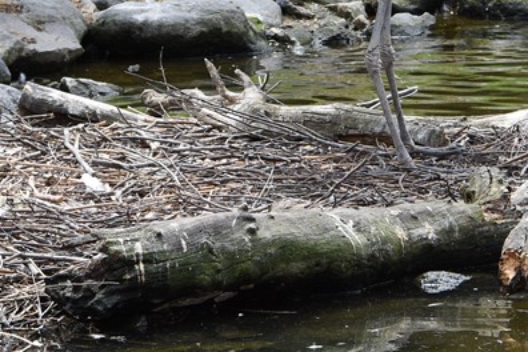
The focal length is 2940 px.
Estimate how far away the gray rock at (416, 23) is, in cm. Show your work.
Opposite edges: (390, 23), (435, 23)
True span ~ 26.6 cm
Apparent span = 435 - 390 = 45 px
Distance = focal length * true span / apparent span = 2940 * 26.6 / 45 = 1737.9 cm
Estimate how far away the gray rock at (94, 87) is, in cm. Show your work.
Opposite edges: (59, 82), (121, 94)
True span ~ 29.5 cm
Apparent span = sqrt((121 - 59)**2 + (94 - 82)**2) = 63 px
Distance = focal length * true span / apparent span = 2940 * 29.5 / 63 = 1376.7 cm
